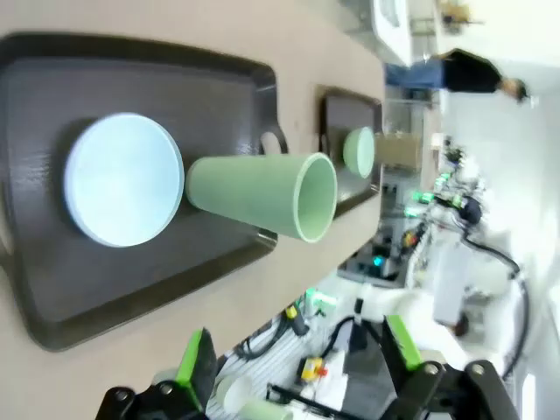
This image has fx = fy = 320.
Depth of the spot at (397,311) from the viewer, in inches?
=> 35in.
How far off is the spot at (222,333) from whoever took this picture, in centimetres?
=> 50cm.
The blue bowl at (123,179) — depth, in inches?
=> 11in.
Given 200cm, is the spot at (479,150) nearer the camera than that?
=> No.
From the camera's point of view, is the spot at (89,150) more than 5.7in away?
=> Yes.
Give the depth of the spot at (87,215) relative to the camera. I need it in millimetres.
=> 256mm.
